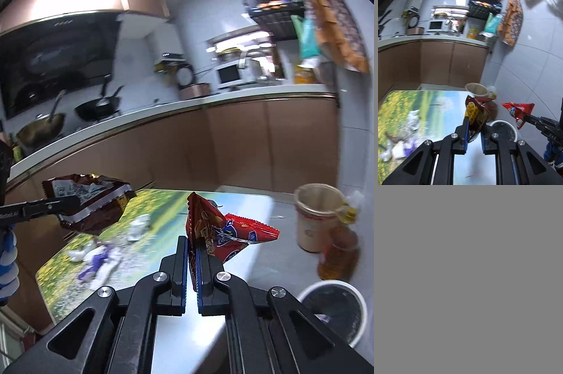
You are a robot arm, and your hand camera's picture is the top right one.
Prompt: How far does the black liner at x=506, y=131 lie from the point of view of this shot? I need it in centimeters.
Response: 67.6 centimeters

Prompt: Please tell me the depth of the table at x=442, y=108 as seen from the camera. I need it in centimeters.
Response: 41.5 centimeters

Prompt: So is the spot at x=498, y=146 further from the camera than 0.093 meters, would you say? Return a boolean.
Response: false

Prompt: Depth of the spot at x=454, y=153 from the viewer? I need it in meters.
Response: 0.066 meters

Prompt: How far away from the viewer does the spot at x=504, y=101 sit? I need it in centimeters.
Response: 85.6 centimeters

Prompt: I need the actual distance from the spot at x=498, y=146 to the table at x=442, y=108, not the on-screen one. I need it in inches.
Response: 15.4 inches

